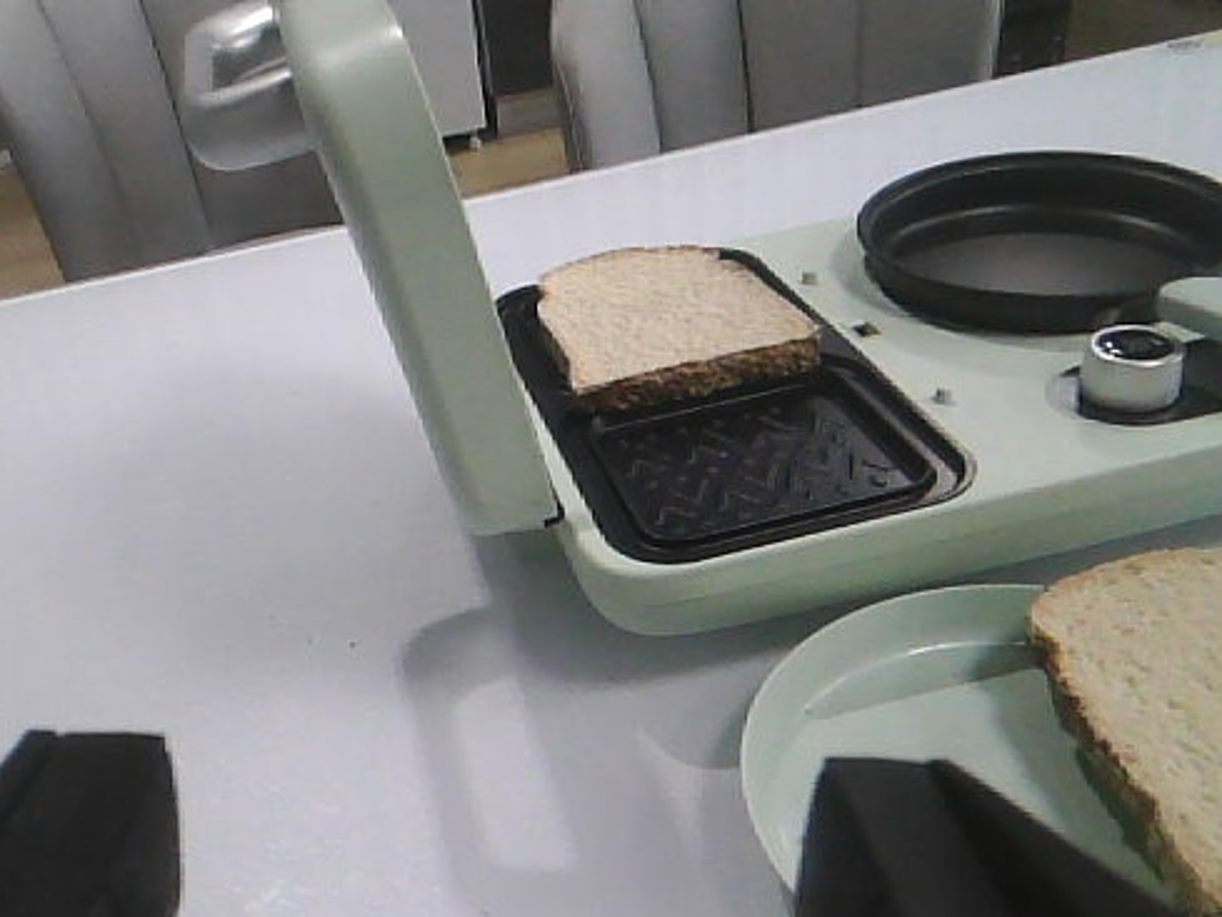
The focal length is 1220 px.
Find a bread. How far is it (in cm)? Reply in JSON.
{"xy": [670, 323], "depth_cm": 53.7}
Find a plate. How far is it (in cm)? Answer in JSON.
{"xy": [920, 675], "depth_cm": 43.5}
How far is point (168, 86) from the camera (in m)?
1.612
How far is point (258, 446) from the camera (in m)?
0.651
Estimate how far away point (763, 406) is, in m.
0.505
